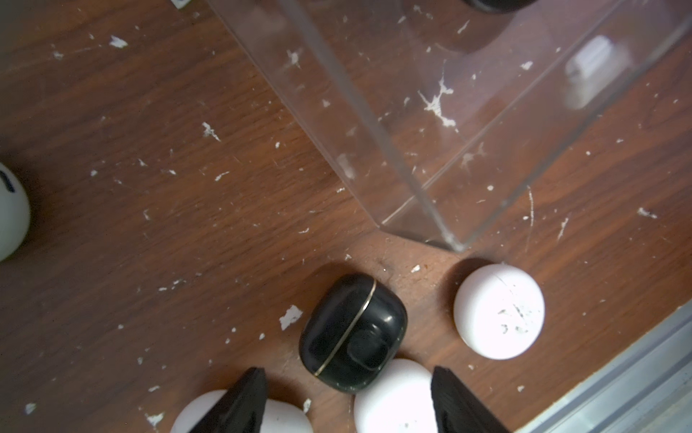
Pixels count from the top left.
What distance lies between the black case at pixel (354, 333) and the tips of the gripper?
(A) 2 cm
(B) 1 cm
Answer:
(A) 2 cm
